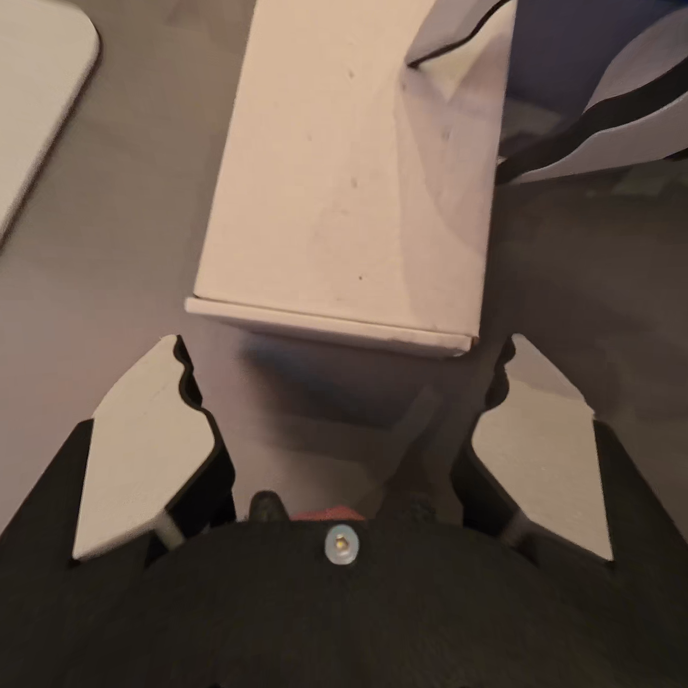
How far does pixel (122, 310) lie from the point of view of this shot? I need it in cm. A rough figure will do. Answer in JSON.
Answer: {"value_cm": 17}
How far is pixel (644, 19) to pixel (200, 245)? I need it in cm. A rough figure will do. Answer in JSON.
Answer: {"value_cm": 28}
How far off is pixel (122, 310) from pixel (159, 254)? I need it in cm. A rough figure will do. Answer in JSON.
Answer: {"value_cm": 4}
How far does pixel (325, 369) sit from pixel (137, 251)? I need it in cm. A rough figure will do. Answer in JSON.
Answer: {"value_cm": 13}
